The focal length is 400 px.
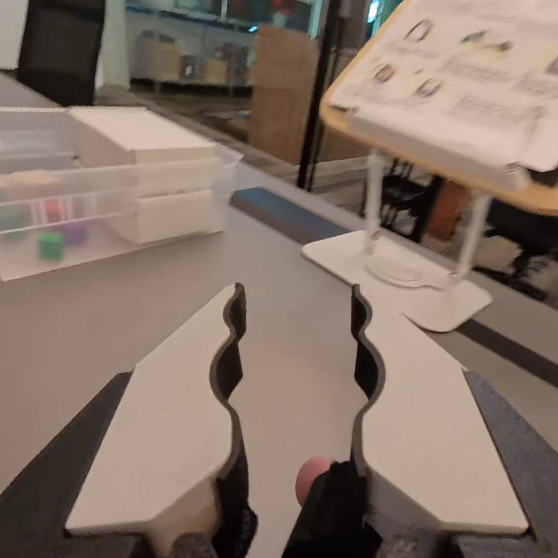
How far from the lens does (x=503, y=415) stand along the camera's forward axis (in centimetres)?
7.6

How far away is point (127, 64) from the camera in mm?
5187

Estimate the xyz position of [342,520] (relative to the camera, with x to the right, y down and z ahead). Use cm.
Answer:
(3.4, 12.8, 19.5)

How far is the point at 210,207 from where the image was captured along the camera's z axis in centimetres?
53.3

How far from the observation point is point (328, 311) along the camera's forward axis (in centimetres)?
43.8

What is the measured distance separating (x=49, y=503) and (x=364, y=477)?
0.170 feet

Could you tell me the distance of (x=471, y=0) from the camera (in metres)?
0.508

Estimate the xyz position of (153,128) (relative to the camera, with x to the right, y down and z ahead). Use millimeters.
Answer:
(-151, -178, 536)

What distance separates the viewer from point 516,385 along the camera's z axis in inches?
14.85

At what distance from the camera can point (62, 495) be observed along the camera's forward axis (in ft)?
0.210

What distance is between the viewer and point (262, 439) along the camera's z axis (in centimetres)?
28.0

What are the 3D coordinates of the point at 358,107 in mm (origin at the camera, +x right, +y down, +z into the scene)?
(93, -188, 481)

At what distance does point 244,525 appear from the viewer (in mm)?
220
